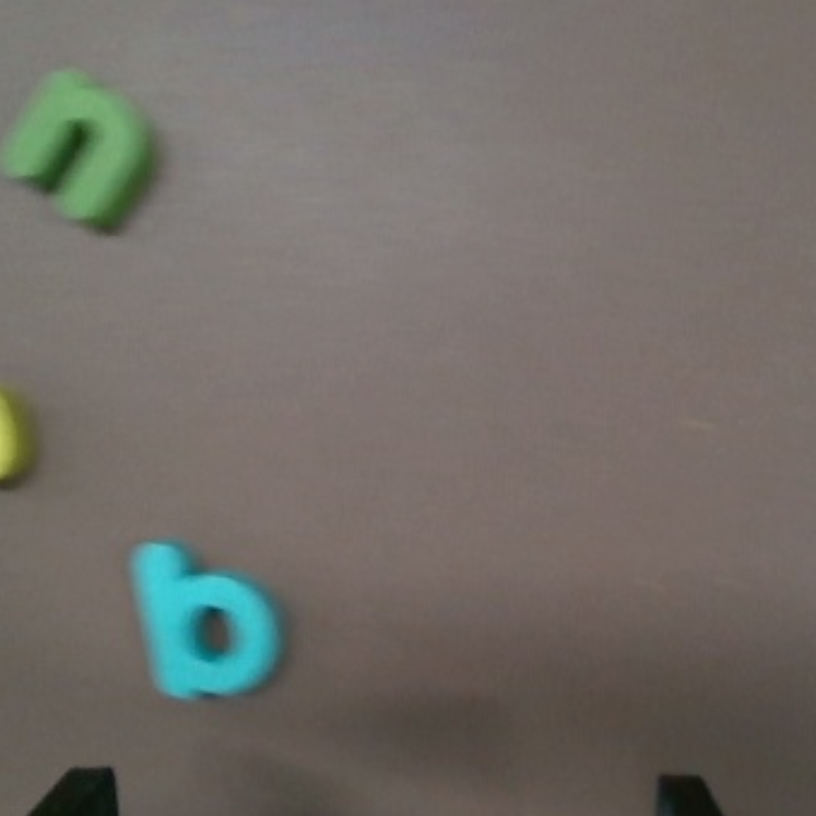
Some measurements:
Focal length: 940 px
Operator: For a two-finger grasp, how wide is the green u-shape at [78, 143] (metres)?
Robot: 0.027
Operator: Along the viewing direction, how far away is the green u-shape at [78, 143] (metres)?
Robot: 0.189
